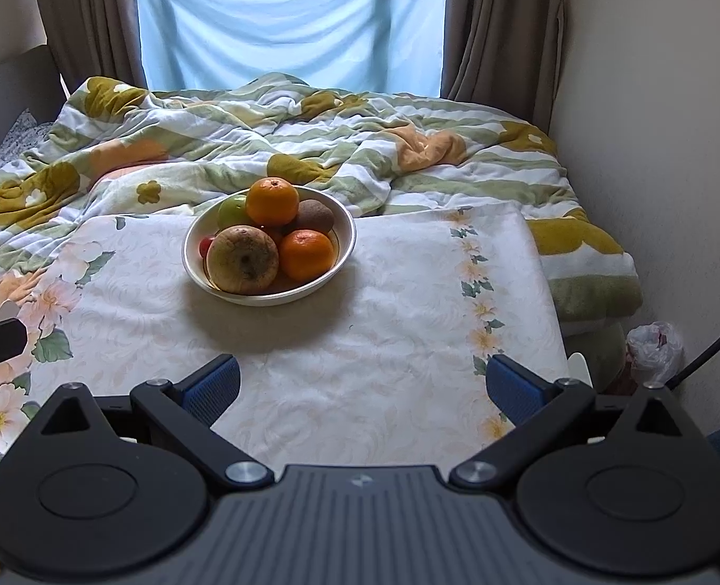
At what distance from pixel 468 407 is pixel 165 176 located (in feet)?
2.686

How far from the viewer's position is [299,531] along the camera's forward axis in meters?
0.046

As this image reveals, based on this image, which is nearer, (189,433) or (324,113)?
(189,433)

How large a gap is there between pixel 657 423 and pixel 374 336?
306 millimetres

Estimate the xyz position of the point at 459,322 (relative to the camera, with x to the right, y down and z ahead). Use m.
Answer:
(0.099, 0.030, 0.382)

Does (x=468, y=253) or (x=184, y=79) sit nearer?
(x=468, y=253)

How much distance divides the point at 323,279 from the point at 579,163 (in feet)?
3.516

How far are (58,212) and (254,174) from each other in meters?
0.576

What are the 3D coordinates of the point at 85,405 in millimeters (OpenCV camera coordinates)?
(-62, 27, 71)

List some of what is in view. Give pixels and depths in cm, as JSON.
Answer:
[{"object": "floral cloth", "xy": [397, 337], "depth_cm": 36.8}, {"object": "large yellowish apple", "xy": [243, 259], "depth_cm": 35.2}, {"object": "white bowl", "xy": [344, 253], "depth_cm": 39.8}, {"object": "orange", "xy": [272, 201], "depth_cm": 38.9}, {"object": "plastic bag", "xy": [656, 346], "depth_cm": 64.1}, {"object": "mandarin", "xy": [306, 254], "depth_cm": 38.0}]

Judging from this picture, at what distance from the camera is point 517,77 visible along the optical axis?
1212mm

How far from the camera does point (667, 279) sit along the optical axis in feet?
2.217

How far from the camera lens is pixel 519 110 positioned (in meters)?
1.302

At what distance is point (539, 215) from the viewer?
2.593ft

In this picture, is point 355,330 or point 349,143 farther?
point 349,143

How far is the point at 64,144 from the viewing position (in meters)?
0.888

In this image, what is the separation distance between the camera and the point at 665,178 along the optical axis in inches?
25.92

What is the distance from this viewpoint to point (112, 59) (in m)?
1.143
